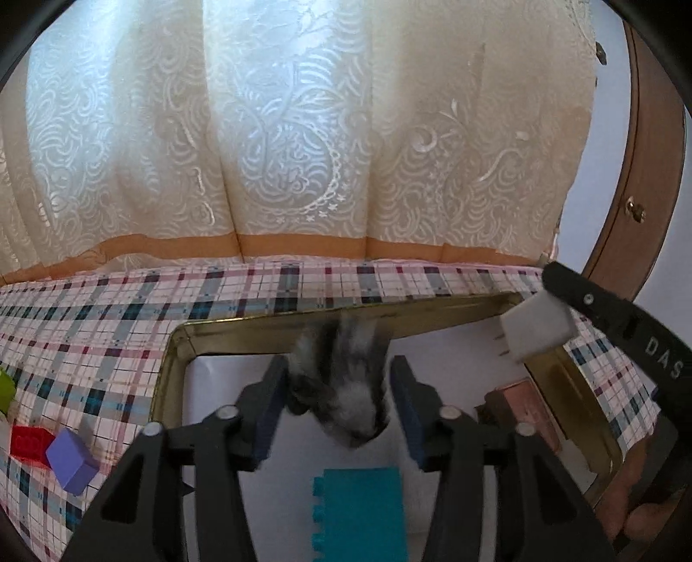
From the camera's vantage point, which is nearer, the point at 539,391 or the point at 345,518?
the point at 345,518

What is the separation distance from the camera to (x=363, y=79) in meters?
0.171

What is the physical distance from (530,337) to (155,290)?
0.344 meters

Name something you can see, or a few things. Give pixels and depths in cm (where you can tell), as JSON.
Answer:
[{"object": "purple cube", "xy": [72, 461]}, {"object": "tin tray", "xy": [173, 368], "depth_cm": 14.0}, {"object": "grey-and-white furry toy", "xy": [342, 385], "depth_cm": 9.2}]

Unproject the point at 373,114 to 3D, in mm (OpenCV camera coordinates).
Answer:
(33, -172, 206)

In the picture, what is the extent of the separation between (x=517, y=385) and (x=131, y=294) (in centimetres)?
38.9

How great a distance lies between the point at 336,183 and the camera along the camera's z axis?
244mm

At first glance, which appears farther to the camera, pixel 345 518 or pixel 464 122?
pixel 464 122

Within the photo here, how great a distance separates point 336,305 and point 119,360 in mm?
217

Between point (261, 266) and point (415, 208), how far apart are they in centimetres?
18.4

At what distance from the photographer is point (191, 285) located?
0.255 meters

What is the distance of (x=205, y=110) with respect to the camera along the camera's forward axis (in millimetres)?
174

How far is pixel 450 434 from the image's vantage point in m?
0.067

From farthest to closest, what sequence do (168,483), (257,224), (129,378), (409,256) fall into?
(409,256)
(257,224)
(129,378)
(168,483)

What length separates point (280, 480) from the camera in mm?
124

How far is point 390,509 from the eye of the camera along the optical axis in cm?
9.2

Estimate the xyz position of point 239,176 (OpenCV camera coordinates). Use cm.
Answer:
(-9.8, -12.0, 23.2)

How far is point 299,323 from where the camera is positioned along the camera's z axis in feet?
0.594
